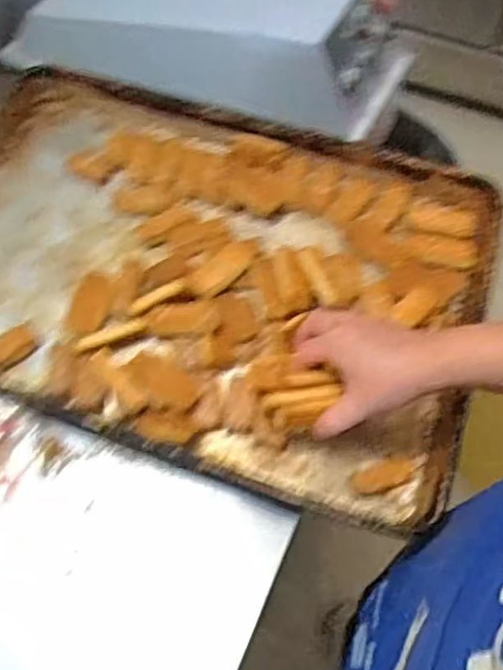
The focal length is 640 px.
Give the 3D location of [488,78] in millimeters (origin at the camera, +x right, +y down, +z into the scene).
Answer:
(640, -696, 1724)

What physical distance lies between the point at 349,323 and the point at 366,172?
0.827 ft

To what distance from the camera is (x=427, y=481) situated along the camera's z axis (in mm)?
590

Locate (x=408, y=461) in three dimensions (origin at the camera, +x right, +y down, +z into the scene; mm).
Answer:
(143, 115, 600)

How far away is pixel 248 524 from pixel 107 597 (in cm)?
13.8

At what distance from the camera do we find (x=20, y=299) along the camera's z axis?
0.671 meters

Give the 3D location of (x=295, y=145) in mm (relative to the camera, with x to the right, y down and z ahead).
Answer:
(52, -224, 747)

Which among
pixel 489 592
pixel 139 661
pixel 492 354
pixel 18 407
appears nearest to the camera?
pixel 489 592

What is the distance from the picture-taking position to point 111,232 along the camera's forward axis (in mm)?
729

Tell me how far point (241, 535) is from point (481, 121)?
156.5 centimetres

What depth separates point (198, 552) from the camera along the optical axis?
1.928ft

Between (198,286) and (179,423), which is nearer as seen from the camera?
(179,423)

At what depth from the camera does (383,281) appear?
2.221 feet

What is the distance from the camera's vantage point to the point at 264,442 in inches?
23.84

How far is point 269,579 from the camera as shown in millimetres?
572

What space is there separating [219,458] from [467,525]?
8.91 inches

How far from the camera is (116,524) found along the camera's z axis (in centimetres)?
59.4

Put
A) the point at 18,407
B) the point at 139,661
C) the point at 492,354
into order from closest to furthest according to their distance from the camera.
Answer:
1. the point at 492,354
2. the point at 139,661
3. the point at 18,407

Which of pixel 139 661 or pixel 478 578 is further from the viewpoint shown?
pixel 139 661

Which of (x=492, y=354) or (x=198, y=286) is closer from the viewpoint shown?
(x=492, y=354)

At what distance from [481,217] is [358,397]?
30.0cm

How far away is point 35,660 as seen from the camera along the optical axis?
541 millimetres

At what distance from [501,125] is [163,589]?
1659 millimetres
